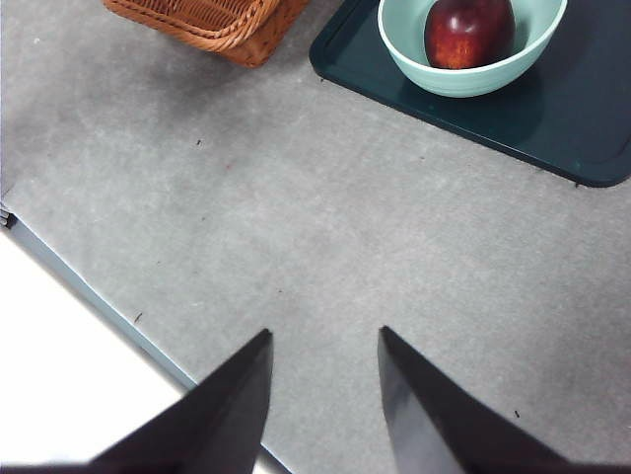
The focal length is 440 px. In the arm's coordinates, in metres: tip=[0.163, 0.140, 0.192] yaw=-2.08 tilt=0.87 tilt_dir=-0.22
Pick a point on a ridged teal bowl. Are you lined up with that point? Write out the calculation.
Ridged teal bowl: pixel (463, 81)
Going straight down, the gripper lands at: (413, 401)
Gap right in the picture ≈ 0.054 m
Gap up in the picture ≈ 0.184 m
Picture right, in the arm's axes = (cos(yaw), sin(yaw)) = (cos(-2.08), sin(-2.08)) = (-0.487, -0.873)
Picture up, in the arm's axes = (-sin(yaw), cos(yaw)) = (0.873, -0.487)
Move = gap right * picture right + gap up * picture up = 0.054 * (-0.487, -0.873) + 0.184 * (0.873, -0.487) = (0.134, -0.137) m
New position = tip + move = (0.163, 0.140) + (0.134, -0.137) = (0.297, 0.003) m
Length of the move = sqrt(0.134^2 + (-0.137)^2) = 0.192 m
Lined up (within 0.02 m)? 0.192 >= 0.02, so no
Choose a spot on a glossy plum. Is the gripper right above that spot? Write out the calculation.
Glossy plum: pixel (468, 33)
Going straight down, the gripper lands at: (413, 401)
Gap right in the picture ≈ 0.062 m
Gap up in the picture ≈ 0.220 m
Picture right, in the arm's axes = (cos(yaw), sin(yaw)) = (cos(-2.08), sin(-2.08)) = (-0.487, -0.873)
Picture up, in the arm's axes = (-sin(yaw), cos(yaw)) = (0.873, -0.487)
Move = gap right * picture right + gap up * picture up = 0.062 * (-0.487, -0.873) + 0.220 * (0.873, -0.487) = (0.162, -0.161) m
New position = tip + move = (0.163, 0.140) + (0.162, -0.161) = (0.325, -0.021) m
Length of the move = sqrt(0.162^2 + (-0.161)^2) = 0.228 m
Lined up (within 0.02 m)? 0.228 >= 0.02, so no
